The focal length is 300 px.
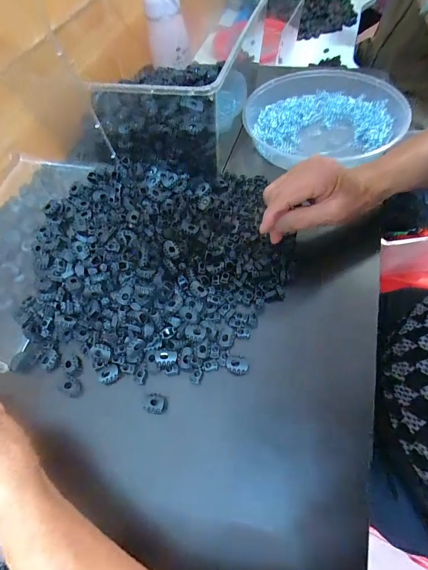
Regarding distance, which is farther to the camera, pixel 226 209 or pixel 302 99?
pixel 302 99

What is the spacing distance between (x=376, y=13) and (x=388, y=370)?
1312 mm

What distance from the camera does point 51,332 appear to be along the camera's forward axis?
327 millimetres

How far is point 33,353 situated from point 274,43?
0.88 metres

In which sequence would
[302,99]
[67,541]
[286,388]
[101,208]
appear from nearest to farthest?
[67,541] → [286,388] → [101,208] → [302,99]

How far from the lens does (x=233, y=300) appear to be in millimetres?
332

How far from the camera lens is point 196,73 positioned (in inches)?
16.05

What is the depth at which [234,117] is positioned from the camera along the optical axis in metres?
0.49

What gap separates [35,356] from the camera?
320mm

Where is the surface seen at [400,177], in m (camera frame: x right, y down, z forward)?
(0.194, -0.112, 0.311)

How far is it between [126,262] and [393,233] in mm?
566

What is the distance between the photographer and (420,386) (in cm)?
31.6

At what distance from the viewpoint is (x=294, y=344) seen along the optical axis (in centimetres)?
34.5

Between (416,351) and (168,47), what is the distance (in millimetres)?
645

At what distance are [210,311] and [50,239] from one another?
0.21 m

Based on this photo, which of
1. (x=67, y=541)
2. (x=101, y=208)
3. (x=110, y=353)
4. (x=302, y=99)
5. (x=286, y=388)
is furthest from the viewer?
(x=302, y=99)

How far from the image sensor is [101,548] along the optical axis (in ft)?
0.63

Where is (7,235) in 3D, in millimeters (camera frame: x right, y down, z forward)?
(-272, -66, 394)

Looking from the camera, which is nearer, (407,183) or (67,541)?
(67,541)

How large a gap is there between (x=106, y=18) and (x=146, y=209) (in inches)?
16.46

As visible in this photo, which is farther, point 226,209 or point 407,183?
point 226,209

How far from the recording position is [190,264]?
13.50 inches

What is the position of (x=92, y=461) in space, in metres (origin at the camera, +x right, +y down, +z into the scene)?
(-0.127, 0.184, 0.311)
